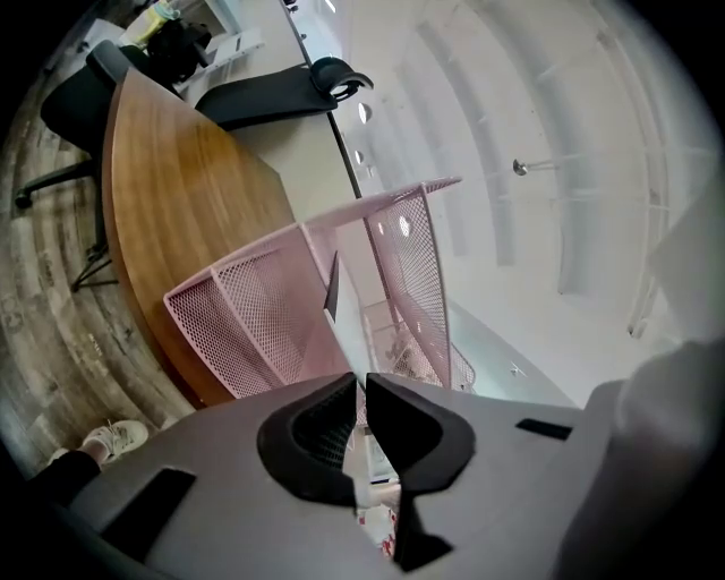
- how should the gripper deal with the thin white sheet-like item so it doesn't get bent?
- Pinch it lightly near its edge and move it straight without twisting.
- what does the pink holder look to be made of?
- Painted metal mesh
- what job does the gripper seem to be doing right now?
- It seems to be putting a thin flat item into a pink mesh holder or taking it out.
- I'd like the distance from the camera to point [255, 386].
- approx. 185 mm
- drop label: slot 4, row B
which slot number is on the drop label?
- The label says slot 4.
